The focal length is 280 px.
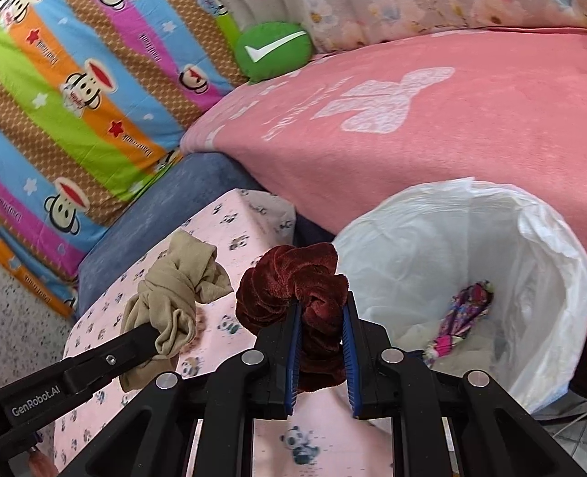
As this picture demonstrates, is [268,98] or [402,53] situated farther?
[268,98]

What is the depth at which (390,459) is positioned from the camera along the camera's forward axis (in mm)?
156

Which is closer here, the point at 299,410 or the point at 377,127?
the point at 299,410

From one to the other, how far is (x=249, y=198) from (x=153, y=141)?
69.2 centimetres

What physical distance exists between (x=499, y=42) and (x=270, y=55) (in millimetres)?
944

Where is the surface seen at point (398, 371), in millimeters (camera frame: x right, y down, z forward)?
(29, 38, 70)

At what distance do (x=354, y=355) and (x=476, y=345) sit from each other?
0.346 metres

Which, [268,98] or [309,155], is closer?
[309,155]

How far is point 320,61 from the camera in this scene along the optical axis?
3.272 feet

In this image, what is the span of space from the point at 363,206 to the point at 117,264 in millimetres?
701

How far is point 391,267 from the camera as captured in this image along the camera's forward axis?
1.119 ft

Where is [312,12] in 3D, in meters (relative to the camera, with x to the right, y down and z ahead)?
(0.048, -0.916, 0.874)

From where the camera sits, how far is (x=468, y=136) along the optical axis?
277 mm

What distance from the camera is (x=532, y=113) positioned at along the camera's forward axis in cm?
24.0

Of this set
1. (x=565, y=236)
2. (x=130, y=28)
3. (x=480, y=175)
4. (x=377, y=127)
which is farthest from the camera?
(x=130, y=28)

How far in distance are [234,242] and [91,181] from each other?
862 mm

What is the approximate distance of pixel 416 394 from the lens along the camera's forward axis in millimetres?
60

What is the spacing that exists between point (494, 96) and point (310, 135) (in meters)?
0.316

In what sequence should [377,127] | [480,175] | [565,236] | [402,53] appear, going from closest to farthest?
[565,236] < [480,175] < [377,127] < [402,53]

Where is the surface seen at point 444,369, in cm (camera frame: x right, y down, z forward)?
(19.8, 17.8, 31.1)

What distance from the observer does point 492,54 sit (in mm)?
385

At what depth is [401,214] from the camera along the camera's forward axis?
0.302 m

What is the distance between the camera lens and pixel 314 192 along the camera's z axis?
55.0cm
